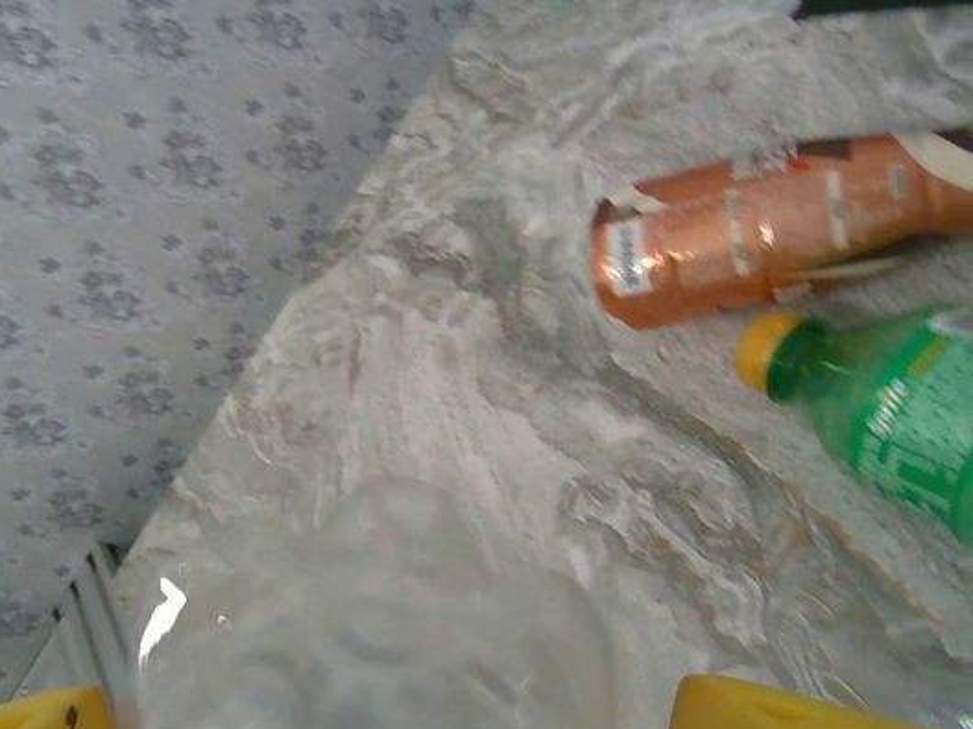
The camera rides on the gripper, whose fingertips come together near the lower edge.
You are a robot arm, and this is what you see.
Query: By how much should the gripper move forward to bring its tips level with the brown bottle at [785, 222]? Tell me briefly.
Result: About 182 mm.
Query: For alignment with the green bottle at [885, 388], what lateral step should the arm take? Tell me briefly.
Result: I'd say 140 mm right.
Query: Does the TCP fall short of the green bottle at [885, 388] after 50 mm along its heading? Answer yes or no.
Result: Yes.
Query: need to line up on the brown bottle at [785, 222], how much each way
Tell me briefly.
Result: Shift it 136 mm right and 36 mm up.
